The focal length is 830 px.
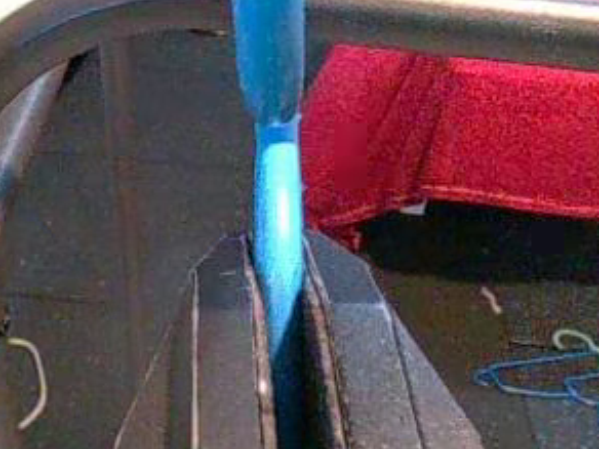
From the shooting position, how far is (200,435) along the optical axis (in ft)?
0.233

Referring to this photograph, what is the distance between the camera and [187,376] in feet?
0.252

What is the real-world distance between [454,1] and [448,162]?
3.874ft

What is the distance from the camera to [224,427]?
7.2cm

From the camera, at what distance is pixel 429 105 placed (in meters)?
1.377

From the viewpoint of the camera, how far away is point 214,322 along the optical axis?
0.268 feet

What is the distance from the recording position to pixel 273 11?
0.083m

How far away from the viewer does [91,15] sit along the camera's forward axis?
0.609 ft

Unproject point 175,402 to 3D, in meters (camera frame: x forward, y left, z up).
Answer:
(0.075, 0.011, -0.016)

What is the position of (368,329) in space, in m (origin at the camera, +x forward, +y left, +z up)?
(0.085, -0.007, -0.010)

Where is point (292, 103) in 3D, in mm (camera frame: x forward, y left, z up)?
(89, 1, 13)

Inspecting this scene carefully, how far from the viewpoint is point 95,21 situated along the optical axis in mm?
187

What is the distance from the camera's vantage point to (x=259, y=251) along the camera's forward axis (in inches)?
3.55
